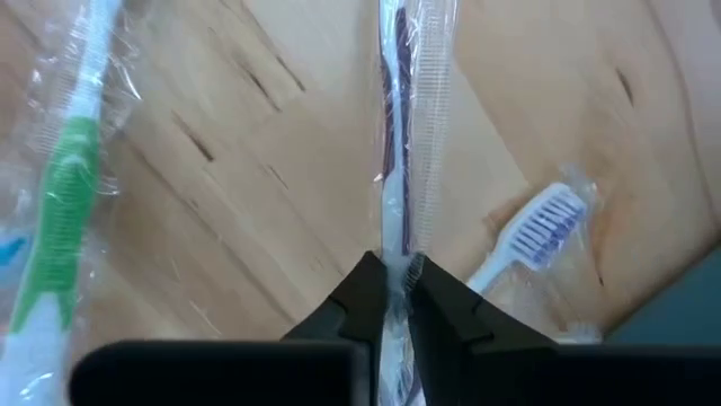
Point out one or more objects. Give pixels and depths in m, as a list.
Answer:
- single wrapped toothbrush (393,134): 0.119 m

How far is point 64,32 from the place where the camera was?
10.4 cm

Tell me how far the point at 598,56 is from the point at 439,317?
4.15 inches

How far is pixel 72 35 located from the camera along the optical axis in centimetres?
10.4

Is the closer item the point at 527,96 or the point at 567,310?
the point at 527,96

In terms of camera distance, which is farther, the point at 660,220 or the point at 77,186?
the point at 660,220

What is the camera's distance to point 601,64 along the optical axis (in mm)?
120

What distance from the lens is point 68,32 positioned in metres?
0.104

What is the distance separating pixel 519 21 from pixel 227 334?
144 mm

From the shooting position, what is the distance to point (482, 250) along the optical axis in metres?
0.132

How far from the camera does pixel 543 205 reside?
0.414 feet

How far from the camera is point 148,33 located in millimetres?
106

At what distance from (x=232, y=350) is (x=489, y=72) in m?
0.114

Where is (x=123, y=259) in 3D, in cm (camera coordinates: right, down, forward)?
(-7.9, 1.9, 12.1)

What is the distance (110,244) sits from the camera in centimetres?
12.0

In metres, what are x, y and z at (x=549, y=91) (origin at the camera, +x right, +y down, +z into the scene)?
(0.062, -0.037, 0.121)

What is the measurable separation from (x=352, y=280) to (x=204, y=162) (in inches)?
2.59
